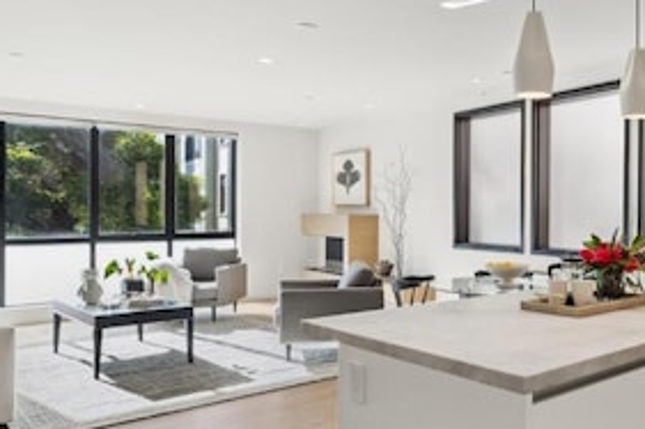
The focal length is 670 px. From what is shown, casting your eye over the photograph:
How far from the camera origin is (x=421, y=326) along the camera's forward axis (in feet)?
6.90

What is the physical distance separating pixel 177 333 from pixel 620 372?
5.71 meters

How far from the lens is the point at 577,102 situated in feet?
17.8

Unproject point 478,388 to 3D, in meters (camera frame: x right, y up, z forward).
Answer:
(0.39, -0.44, 1.60)

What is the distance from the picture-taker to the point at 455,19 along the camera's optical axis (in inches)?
158

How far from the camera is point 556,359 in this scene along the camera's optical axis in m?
1.60

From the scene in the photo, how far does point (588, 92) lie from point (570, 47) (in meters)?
0.88

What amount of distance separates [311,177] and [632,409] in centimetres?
804

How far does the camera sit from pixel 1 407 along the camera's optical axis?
442 centimetres

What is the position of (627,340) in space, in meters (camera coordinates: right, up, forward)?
(0.89, -0.37, 1.79)

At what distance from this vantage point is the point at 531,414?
4.87 ft

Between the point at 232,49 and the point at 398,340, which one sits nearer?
the point at 398,340

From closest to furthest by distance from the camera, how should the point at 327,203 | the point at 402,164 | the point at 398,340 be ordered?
the point at 398,340 < the point at 402,164 < the point at 327,203

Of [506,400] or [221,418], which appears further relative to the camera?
[221,418]

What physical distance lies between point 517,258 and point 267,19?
10.6ft

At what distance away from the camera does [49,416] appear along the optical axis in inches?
177

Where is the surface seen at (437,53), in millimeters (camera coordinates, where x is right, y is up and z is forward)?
(882, 1201, 4936)

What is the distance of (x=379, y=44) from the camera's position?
15.6ft

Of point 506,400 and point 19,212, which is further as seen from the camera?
point 19,212

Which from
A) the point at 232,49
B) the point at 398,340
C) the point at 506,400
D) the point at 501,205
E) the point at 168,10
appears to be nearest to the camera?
the point at 506,400

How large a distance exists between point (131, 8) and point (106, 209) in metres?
4.76

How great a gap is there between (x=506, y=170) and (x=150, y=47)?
10.7 feet

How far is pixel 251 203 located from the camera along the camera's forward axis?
365 inches
